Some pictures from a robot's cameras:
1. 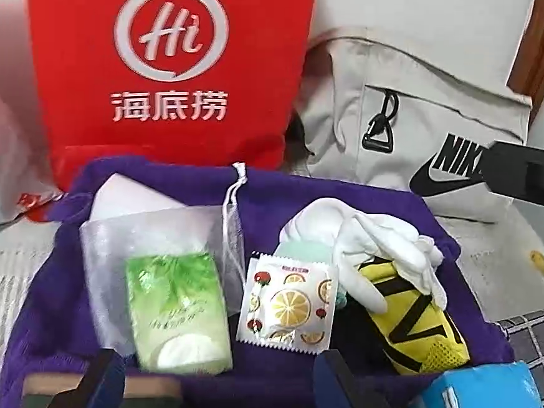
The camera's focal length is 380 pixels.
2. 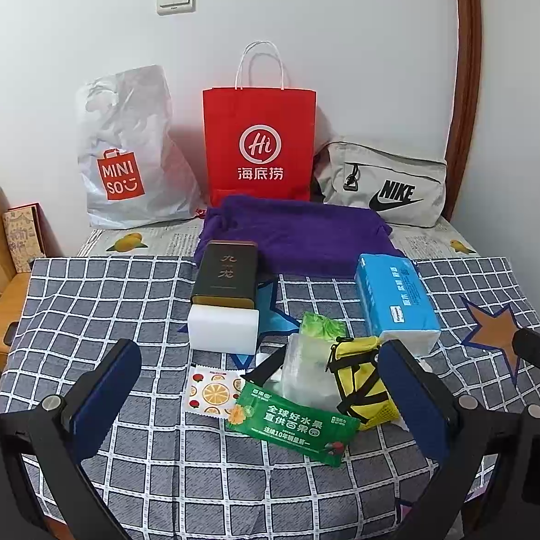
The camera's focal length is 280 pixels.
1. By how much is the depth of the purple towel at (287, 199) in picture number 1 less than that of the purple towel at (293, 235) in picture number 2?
20.4 cm.
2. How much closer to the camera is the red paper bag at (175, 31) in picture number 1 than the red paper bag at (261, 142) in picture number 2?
29.2 cm.
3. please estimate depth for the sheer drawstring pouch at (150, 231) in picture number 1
23.7 cm.
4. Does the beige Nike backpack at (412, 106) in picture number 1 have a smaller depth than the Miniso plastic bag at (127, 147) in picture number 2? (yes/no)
Yes.
